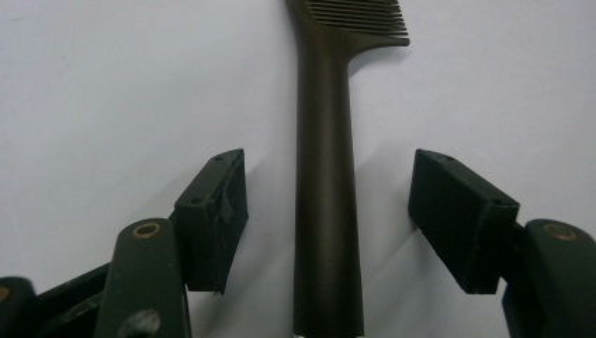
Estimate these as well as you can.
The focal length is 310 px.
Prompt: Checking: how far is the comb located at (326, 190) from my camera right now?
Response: Depth: 0.092 meters.

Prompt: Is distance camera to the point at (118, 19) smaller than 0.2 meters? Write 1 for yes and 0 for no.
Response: 1

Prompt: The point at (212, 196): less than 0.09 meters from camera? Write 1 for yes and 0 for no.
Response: 1

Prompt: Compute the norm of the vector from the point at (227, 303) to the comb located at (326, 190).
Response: approx 0.047 meters

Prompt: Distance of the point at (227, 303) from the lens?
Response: Close to 0.096 meters.

